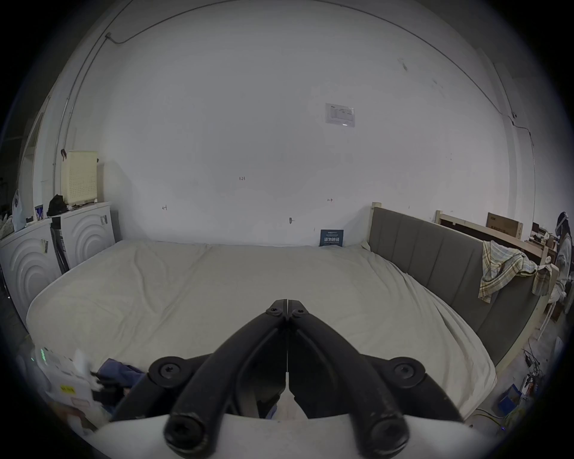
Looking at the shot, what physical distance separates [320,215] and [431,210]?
1.144 metres

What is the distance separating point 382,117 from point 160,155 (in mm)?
1760

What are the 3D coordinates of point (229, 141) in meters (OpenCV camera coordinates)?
(-0.396, -0.603, 1.021)

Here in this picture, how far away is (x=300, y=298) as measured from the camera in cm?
59.9

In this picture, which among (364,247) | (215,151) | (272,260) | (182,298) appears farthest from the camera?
(364,247)

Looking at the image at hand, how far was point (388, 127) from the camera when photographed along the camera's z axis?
3.410 ft

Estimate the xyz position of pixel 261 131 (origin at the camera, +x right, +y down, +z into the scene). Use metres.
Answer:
(-0.175, -0.663, 1.020)

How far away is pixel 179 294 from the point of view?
1.792ft

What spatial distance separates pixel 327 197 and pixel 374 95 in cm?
97.7

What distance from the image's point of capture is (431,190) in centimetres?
118.5

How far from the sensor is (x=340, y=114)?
3.311ft

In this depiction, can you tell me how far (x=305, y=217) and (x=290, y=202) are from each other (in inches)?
6.00

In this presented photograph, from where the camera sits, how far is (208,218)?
3.740 ft

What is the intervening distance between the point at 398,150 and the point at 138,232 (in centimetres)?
232.5

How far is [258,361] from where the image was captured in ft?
0.199

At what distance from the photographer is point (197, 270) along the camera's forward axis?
748 mm

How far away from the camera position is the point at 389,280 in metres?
0.668

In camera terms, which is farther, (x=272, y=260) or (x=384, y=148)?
(x=384, y=148)

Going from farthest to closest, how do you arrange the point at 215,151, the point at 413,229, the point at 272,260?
the point at 215,151 → the point at 272,260 → the point at 413,229

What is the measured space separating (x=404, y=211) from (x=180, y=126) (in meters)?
1.917

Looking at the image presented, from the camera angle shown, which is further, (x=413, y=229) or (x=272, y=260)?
(x=272, y=260)

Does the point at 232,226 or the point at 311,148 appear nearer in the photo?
the point at 311,148

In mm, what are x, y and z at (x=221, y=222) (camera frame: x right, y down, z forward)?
(-465, -55, 1153)
